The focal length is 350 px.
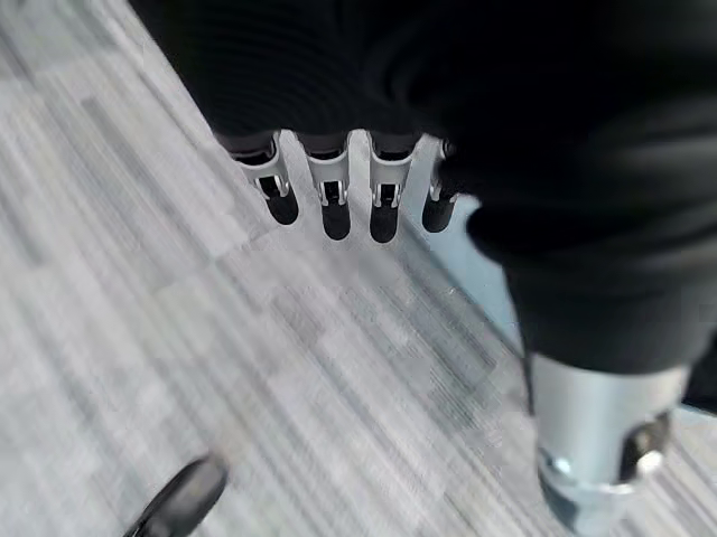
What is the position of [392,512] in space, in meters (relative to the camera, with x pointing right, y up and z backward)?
(0.038, -0.324, -0.508)

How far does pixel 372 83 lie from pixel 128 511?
583 millimetres

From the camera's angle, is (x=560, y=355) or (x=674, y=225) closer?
(x=674, y=225)

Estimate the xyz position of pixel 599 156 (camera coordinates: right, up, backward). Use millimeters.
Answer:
(50, 29, -76)

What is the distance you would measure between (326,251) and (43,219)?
0.437 meters

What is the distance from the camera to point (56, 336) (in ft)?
1.606

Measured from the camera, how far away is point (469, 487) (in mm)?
541

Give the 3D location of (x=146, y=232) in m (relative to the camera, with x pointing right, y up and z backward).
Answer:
(-0.354, 0.092, -0.565)

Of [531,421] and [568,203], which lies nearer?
[568,203]

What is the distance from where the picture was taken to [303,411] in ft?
1.722

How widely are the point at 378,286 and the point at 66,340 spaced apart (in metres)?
0.464

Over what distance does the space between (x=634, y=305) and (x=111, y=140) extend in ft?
2.539

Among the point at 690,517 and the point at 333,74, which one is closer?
the point at 333,74

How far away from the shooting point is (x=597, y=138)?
0.074 metres

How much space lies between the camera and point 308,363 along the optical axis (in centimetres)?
54.8

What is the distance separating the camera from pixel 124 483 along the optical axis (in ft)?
1.485

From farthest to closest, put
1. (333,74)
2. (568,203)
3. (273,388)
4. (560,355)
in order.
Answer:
1. (273,388)
2. (560,355)
3. (568,203)
4. (333,74)

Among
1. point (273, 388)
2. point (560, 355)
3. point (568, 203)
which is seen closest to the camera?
point (568, 203)

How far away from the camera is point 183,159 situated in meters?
0.624

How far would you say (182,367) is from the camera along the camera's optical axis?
20.11 inches

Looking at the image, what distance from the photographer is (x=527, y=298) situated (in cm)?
11.0

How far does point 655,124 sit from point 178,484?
56.9cm
